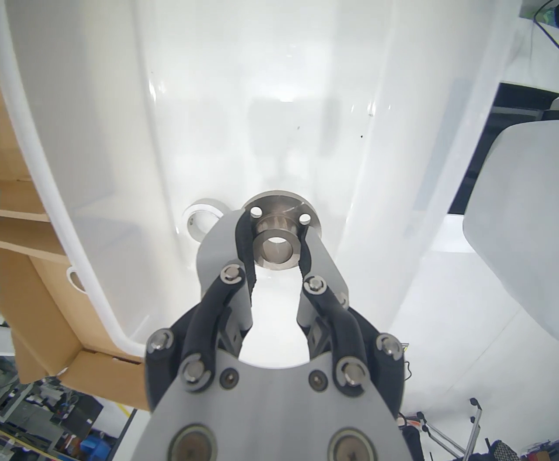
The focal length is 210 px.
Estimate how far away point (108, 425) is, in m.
2.915
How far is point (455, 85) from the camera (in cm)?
13.2
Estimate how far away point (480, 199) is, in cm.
22.5
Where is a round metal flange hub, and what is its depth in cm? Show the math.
Pixel: (280, 215)
Edge pixels: (276, 190), (292, 267)
Size in the image = √((292 − 276)² + (267 − 190)²) = 79 px
Physical size ≈ 4.9 cm
Distance = focal length × physical size ÷ size in the image = 210 × 4.9 ÷ 79 = 13.0 cm
